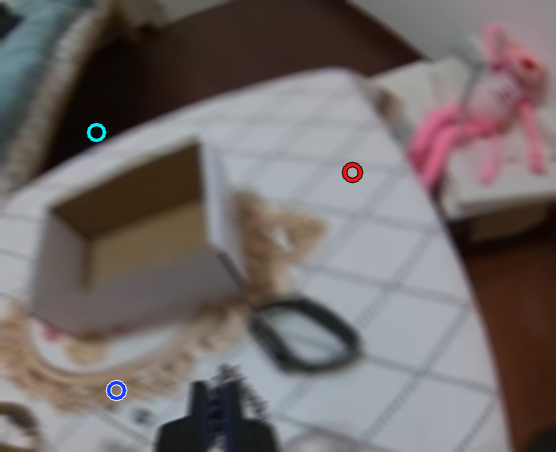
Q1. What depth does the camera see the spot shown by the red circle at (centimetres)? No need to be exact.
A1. 32

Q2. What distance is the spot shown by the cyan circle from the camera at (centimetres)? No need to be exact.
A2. 135

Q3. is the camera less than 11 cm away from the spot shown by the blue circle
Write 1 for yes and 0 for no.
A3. 0

